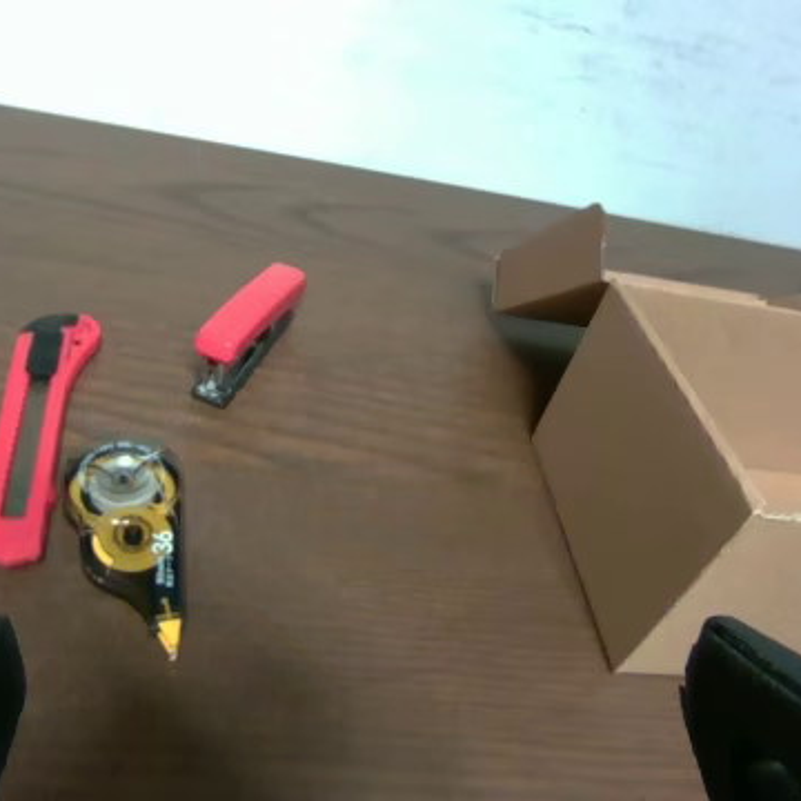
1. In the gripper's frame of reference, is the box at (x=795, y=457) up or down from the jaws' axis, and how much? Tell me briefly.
It's 12.7cm down.
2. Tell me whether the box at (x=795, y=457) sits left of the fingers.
No
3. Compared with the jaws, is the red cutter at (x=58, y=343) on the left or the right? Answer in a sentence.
Relative to the end effector, the red cutter at (x=58, y=343) falls on the left.
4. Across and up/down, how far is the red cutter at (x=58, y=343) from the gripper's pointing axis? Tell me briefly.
Shift 13.7cm to the left and 5.3cm down.
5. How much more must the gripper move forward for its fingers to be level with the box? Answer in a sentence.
To be level with the box, the gripper must still advance 26.9cm.
